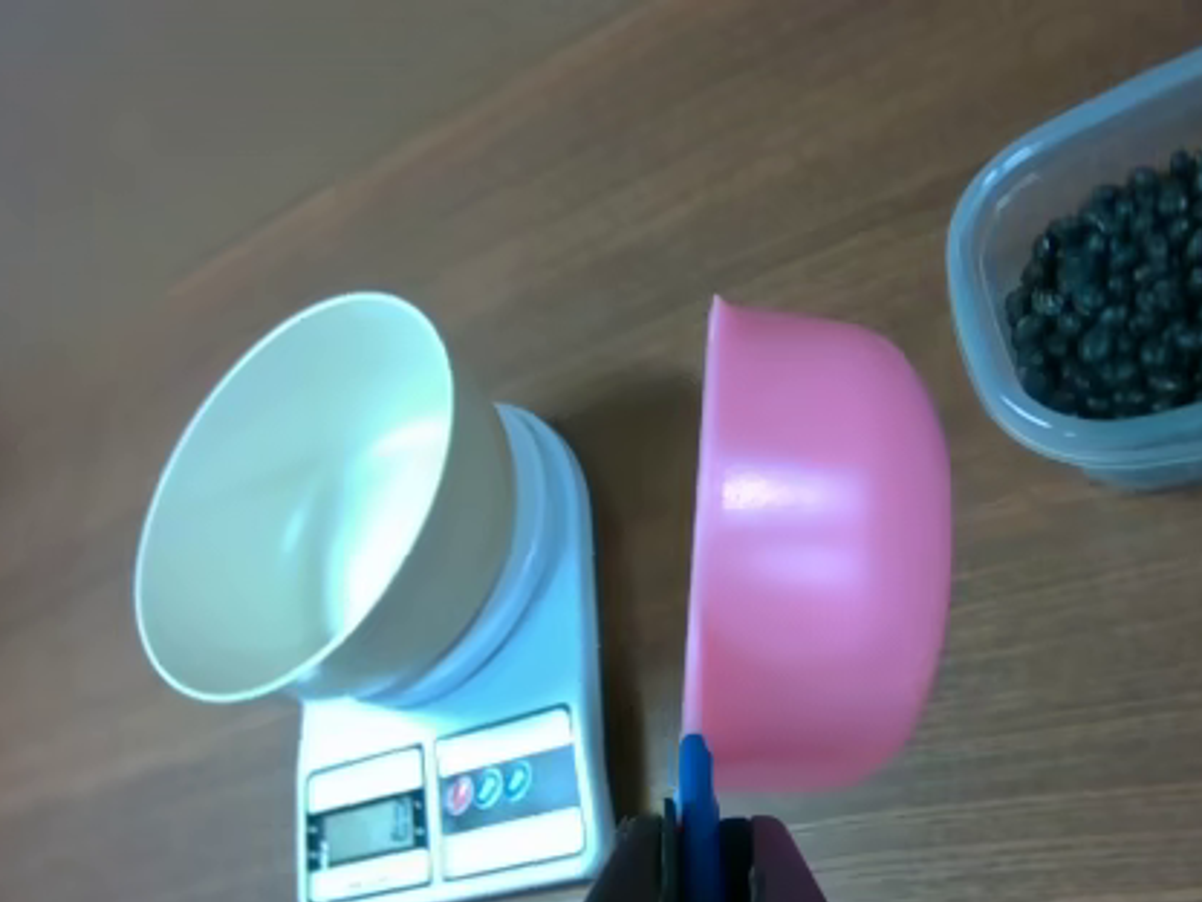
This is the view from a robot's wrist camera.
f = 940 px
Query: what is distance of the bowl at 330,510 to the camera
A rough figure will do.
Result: 43 cm
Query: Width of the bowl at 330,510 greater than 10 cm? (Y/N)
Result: Y
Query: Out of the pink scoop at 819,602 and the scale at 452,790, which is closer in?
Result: the pink scoop
